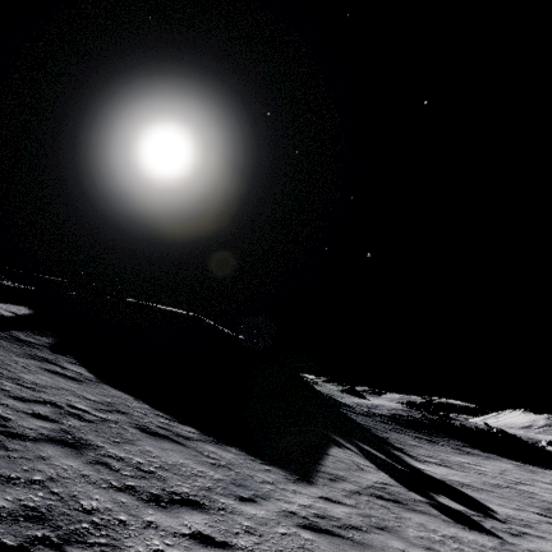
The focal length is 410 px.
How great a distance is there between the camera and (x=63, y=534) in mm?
3890

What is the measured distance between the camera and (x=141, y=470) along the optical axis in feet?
20.6

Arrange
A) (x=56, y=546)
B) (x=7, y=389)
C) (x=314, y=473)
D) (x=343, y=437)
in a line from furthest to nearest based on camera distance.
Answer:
(x=343, y=437)
(x=314, y=473)
(x=7, y=389)
(x=56, y=546)

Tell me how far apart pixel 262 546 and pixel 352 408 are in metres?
36.5

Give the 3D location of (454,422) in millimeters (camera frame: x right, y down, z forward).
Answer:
(19142, 16233, 46049)

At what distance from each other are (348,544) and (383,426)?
93.2ft

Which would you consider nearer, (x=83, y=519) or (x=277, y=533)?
(x=83, y=519)

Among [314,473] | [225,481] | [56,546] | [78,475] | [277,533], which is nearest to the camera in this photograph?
[56,546]

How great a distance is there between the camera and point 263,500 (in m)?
7.00

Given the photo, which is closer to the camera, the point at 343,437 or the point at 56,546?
the point at 56,546

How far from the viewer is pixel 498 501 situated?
46.6ft

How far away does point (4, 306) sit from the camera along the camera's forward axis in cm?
2116

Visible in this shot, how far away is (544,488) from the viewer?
21.7 meters

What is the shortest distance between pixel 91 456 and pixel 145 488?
1120 millimetres

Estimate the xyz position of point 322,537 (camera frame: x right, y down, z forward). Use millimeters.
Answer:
(681, 4020, 6156)

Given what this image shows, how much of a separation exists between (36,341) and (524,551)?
1553cm

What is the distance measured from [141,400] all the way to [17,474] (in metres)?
6.66

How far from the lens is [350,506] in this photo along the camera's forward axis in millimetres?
8256

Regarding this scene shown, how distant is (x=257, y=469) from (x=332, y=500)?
166cm

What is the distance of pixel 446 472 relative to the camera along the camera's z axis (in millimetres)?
17926

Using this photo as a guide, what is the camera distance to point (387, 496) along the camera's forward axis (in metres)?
10.2

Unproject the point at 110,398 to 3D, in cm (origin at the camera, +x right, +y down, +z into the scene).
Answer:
(-440, 326, 1026)

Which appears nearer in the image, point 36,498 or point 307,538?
point 36,498
